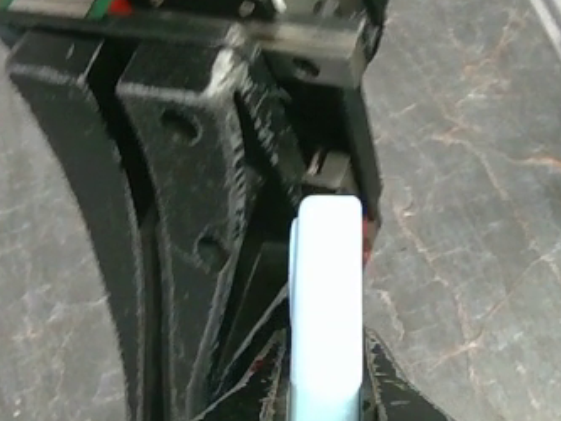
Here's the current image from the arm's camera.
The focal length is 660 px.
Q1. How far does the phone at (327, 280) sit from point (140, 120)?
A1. roughly 5.0 centimeters

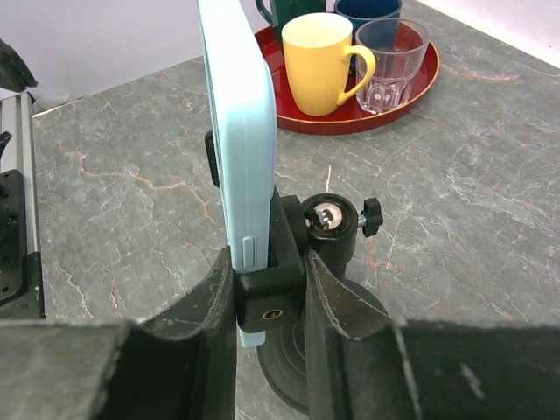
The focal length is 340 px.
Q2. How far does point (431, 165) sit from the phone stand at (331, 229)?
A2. roughly 27.2 centimeters

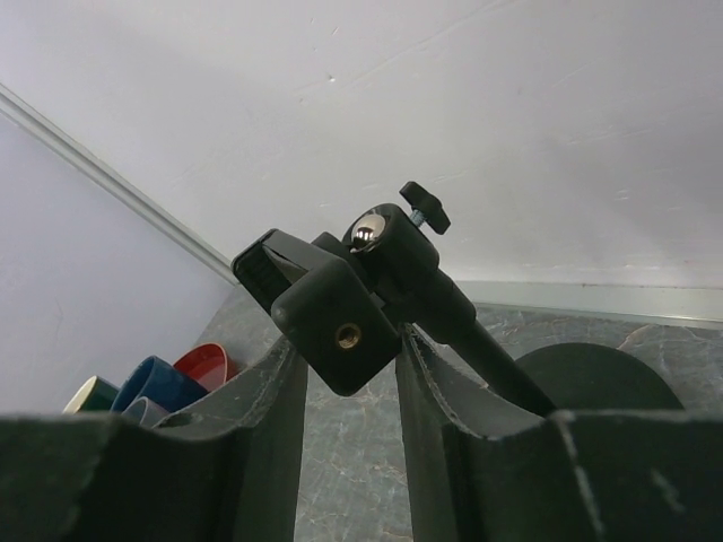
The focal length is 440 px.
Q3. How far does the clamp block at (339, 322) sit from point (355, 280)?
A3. roughly 1.2 centimeters

